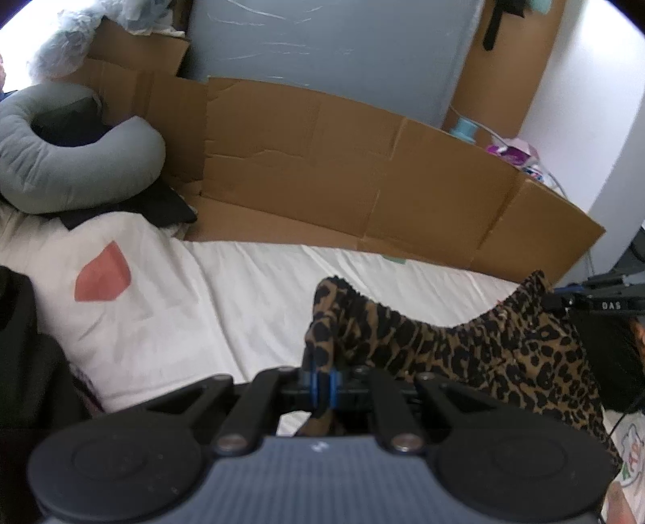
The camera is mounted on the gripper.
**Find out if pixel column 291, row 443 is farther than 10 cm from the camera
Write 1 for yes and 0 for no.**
0

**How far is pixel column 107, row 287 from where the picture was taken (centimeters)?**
25.0 cm

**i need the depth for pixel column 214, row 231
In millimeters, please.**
436 mm

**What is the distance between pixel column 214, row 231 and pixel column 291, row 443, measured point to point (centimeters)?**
42.2 cm

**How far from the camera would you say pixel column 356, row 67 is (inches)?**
14.2 in

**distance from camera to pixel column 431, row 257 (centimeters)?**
53.5 cm

